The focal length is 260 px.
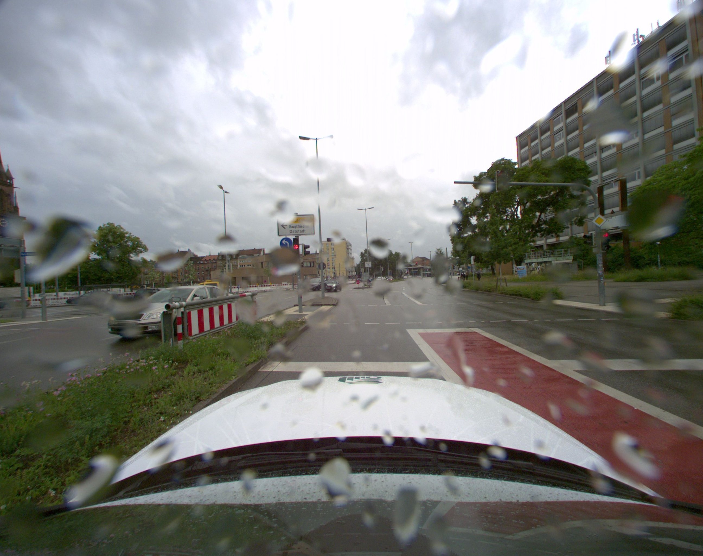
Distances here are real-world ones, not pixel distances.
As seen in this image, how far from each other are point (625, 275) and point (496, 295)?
1195 cm

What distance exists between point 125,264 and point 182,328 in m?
93.6

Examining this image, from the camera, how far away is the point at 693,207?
1281cm

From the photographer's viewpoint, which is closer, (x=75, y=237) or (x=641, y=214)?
(x=641, y=214)

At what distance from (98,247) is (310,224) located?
90957 millimetres

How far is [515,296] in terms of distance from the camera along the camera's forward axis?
16726mm

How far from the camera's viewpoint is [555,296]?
14.5m

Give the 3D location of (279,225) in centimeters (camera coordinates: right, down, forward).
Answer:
(-354, -232, 1207)

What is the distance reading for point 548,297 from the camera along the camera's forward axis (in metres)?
14.5

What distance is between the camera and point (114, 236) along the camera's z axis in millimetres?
74398

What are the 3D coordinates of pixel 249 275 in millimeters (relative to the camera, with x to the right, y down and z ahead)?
(-22503, -96, 55457)

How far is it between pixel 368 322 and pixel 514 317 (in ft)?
17.1

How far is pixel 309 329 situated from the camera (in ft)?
26.3

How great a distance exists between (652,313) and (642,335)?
4340mm

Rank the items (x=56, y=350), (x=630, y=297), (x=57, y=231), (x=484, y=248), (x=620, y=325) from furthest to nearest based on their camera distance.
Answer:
1. (x=57, y=231)
2. (x=484, y=248)
3. (x=630, y=297)
4. (x=620, y=325)
5. (x=56, y=350)

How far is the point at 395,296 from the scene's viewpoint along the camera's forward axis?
20.9 m

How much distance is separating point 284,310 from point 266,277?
47093 millimetres

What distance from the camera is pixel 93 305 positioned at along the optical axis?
2882 centimetres

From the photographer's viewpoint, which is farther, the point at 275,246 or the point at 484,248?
the point at 484,248

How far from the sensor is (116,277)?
255ft

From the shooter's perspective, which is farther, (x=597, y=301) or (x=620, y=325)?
(x=597, y=301)

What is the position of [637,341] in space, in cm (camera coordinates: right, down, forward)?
(604, 137, 565)

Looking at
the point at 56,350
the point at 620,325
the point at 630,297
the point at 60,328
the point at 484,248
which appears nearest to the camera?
the point at 56,350
